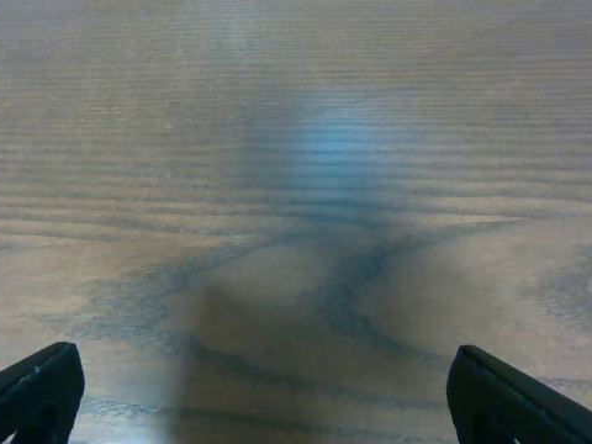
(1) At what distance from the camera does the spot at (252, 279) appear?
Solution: 0.185 metres
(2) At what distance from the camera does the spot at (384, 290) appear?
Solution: 0.187 metres
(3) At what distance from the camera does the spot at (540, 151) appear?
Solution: 0.220 metres
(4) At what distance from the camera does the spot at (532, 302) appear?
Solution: 0.189 metres
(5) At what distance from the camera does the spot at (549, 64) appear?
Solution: 0.244 metres
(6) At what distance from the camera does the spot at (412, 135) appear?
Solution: 0.220 metres
